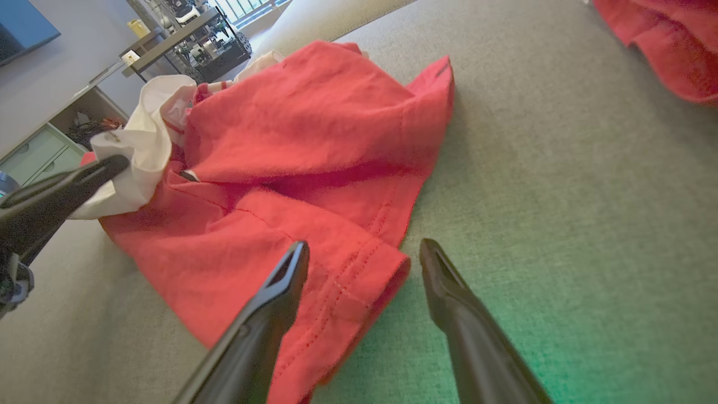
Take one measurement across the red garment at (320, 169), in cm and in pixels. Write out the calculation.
True span ≈ 15.9 cm
Endpoints: (189, 330), (394, 79)
Span in pixels = sqrt((394 - 189)^2 + (330 - 79)^2) = 324 px
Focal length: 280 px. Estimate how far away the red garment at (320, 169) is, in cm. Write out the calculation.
Depth = focal length * true span / span in pixels = 280 * 15.9 / 324 = 13.7 cm
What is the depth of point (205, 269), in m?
0.146
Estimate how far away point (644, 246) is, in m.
0.087
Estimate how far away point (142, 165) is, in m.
0.170
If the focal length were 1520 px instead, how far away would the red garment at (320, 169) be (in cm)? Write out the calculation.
Depth = focal length * true span / span in pixels = 1520 * 15.9 / 324 = 74.6 cm
